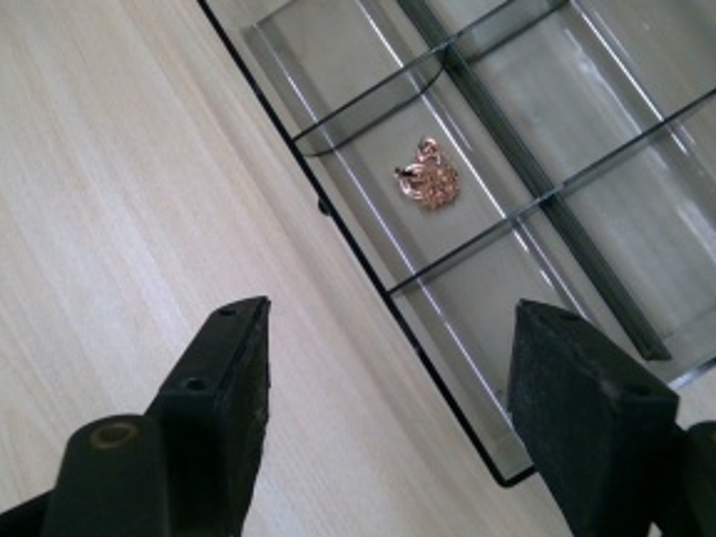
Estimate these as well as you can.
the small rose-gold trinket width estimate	1.9 centimetres
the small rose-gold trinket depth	19.3 centimetres
